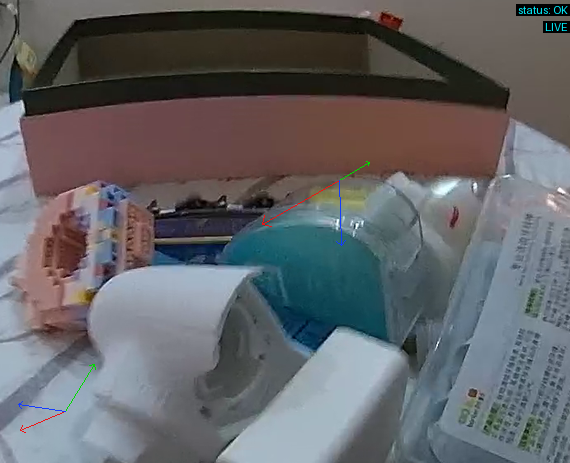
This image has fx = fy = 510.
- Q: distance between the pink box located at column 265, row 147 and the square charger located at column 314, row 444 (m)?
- 0.195m
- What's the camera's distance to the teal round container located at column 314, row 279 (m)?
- 0.158m
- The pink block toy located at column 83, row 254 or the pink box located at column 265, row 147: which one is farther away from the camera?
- the pink box
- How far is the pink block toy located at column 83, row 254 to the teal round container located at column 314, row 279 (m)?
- 0.078m
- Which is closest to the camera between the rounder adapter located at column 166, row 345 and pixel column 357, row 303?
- the rounder adapter located at column 166, row 345
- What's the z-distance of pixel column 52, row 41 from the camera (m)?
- 1.248m
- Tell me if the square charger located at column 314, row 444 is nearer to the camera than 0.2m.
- yes
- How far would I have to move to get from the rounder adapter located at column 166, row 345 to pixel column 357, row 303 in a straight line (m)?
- 0.067m
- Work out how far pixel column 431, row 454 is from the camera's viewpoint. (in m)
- 0.107m
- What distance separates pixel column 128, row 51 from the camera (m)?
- 0.424m
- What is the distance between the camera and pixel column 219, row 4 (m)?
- 1.335m
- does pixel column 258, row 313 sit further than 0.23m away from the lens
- no
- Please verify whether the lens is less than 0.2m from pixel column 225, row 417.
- yes
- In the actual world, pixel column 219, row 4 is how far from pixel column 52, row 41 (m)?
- 0.470m
